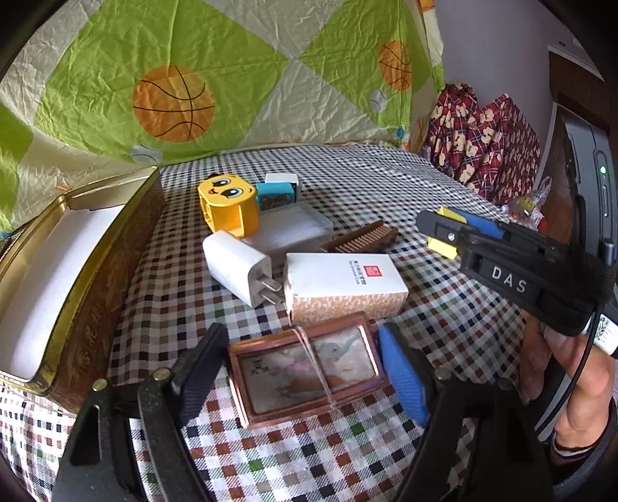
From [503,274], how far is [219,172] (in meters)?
0.392

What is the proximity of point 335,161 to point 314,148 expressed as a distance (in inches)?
3.45

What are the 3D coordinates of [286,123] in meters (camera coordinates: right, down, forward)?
(-0.033, -0.298, 0.437)

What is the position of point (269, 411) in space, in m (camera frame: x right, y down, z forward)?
(-0.014, 0.064, 0.089)

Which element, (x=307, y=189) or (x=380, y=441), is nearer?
(x=380, y=441)

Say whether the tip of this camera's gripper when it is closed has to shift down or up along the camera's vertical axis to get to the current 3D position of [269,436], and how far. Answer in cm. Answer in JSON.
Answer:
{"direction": "down", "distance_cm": 5.0}

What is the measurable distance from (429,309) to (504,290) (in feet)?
0.273

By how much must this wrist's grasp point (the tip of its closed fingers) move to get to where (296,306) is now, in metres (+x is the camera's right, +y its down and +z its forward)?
(-0.003, -0.010, 0.005)

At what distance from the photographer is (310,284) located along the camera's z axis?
5.54 inches

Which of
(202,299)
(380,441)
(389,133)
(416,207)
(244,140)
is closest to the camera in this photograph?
(380,441)

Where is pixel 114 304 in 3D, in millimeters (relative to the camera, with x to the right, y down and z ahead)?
(-136, 29, 130)

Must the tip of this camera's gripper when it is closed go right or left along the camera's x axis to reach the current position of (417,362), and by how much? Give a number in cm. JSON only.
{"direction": "right", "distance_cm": 4.4}

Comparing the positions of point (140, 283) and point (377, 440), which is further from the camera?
point (140, 283)

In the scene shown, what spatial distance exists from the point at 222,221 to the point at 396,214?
212mm

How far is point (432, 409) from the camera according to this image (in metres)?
0.056

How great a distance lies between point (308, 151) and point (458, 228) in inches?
15.91

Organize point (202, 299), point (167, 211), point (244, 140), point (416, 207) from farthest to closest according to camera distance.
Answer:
point (244, 140)
point (416, 207)
point (167, 211)
point (202, 299)

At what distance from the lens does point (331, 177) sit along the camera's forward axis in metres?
0.357

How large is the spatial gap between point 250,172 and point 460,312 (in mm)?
350

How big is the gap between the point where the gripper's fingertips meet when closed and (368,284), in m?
0.049

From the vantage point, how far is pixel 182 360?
7.7 centimetres

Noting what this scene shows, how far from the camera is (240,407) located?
88mm

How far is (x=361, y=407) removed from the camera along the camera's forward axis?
10.7cm

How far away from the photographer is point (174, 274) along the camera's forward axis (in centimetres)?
17.3

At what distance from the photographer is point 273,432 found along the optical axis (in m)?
0.095

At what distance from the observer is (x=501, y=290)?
83 mm

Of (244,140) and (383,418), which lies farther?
(244,140)
